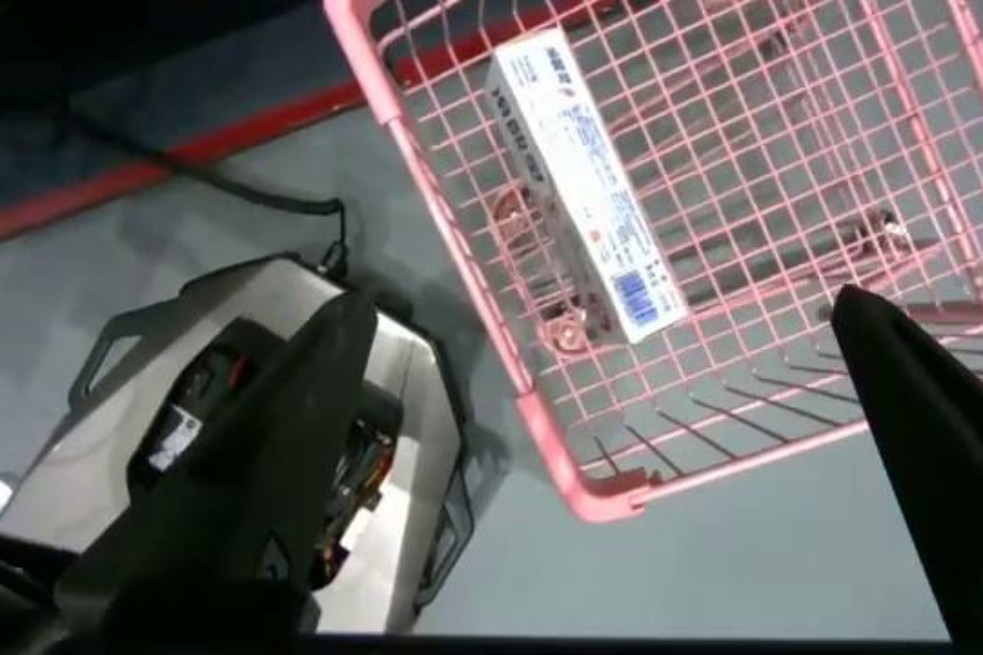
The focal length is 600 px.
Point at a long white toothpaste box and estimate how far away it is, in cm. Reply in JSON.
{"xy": [567, 162], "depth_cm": 37.2}
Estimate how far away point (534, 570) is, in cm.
105.9
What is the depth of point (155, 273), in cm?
97.7
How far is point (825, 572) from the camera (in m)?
1.041
